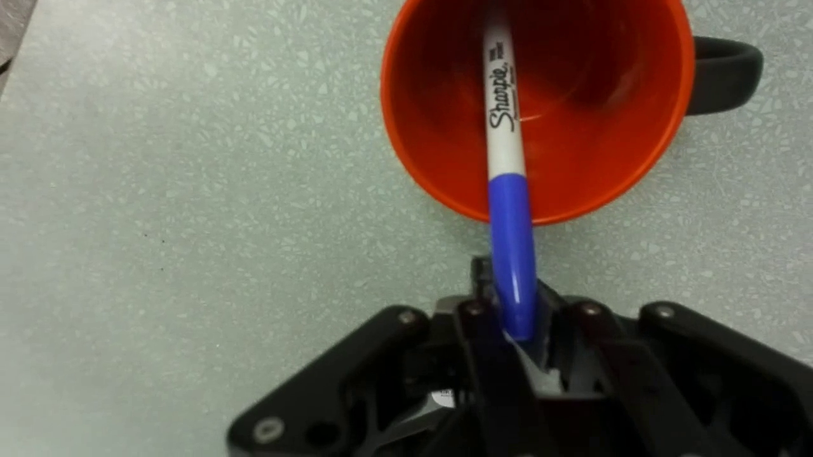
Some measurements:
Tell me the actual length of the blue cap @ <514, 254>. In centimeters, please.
5.6 centimeters.
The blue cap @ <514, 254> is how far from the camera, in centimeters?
15.0 centimeters.
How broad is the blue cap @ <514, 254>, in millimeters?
14 millimeters.
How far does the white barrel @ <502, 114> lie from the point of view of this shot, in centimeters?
16.8 centimeters.
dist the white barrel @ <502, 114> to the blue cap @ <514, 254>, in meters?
0.053 meters.
